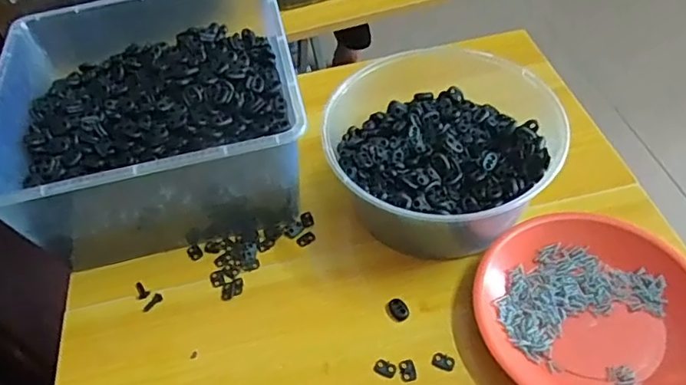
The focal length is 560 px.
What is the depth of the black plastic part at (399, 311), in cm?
51.6
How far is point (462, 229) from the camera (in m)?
0.52
